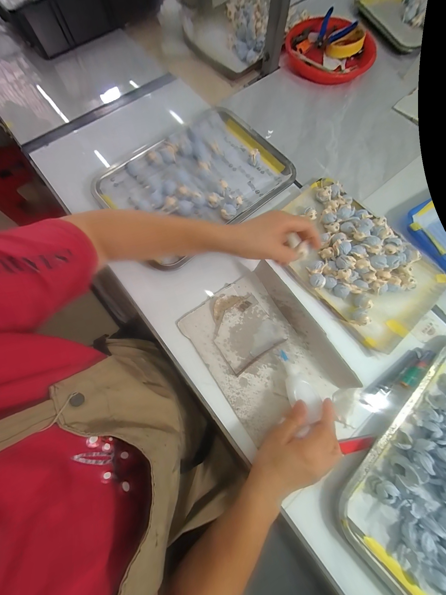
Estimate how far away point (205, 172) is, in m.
0.398
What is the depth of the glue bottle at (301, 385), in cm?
30.9
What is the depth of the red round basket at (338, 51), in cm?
52.5
